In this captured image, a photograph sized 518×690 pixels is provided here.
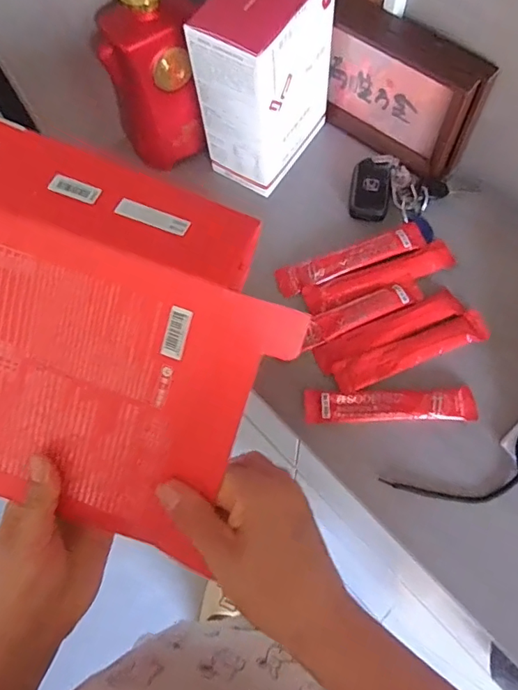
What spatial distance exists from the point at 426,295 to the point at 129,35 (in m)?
0.357

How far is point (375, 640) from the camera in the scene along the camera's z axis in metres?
0.281

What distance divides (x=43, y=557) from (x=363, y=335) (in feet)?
0.985

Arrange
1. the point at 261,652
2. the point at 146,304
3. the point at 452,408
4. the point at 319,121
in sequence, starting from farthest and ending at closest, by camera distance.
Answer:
1. the point at 319,121
2. the point at 452,408
3. the point at 261,652
4. the point at 146,304

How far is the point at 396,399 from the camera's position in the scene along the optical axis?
1.448 feet

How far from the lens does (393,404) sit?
0.441 metres

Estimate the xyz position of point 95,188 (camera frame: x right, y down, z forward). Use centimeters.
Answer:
(-9.7, -9.3, 30.2)

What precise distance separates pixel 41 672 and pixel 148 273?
0.264 m

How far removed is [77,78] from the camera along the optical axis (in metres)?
0.479

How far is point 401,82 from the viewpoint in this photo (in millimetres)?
475

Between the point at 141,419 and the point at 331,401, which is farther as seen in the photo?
the point at 331,401

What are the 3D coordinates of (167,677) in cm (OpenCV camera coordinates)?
(-5.3, 19.3, 30.7)

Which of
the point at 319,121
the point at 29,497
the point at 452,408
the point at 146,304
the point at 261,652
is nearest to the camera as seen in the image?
the point at 146,304

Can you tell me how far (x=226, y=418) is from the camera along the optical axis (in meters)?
0.293

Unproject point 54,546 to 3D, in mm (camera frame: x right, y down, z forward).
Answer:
(-125, 123, 323)

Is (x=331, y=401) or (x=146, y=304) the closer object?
(x=146, y=304)

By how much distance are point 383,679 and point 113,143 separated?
0.537m

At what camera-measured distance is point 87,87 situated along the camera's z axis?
49.2 cm

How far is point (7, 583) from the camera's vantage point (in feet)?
1.050

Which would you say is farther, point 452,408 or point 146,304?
point 452,408

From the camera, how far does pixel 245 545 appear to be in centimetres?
27.9

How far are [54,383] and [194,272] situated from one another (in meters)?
0.113

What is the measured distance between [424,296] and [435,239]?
0.219 ft
